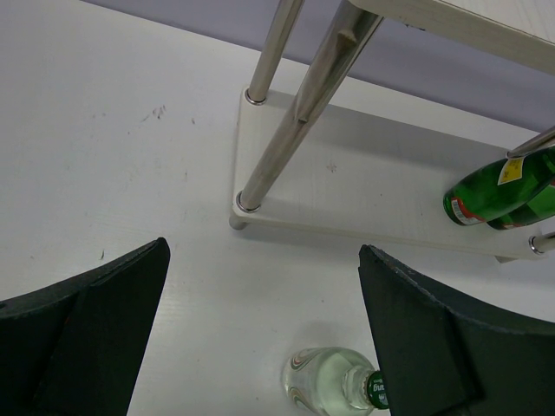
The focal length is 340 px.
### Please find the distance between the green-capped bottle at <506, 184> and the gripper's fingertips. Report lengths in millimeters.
About 387 mm straight-line.

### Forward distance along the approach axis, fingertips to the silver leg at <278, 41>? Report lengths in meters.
Around 0.303 m forward.

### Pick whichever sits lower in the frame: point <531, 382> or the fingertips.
In the frame, point <531, 382> appears lower than the fingertips.

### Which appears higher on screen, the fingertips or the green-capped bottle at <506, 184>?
The green-capped bottle at <506, 184> is higher in the photo.

